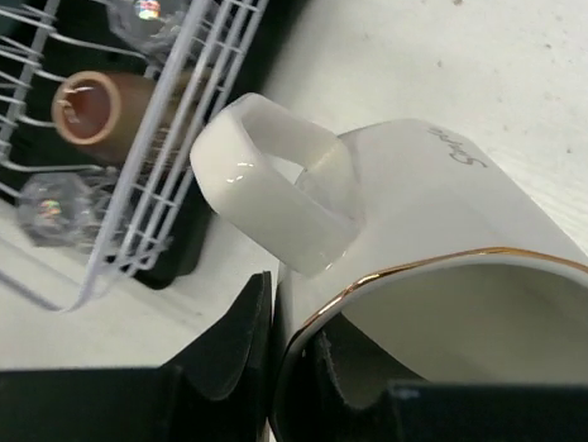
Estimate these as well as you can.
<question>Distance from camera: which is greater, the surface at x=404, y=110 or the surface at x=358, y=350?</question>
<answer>surface at x=404, y=110</answer>
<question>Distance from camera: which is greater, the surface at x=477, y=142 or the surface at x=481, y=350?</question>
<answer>surface at x=477, y=142</answer>
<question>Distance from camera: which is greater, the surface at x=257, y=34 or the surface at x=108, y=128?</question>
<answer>surface at x=257, y=34</answer>
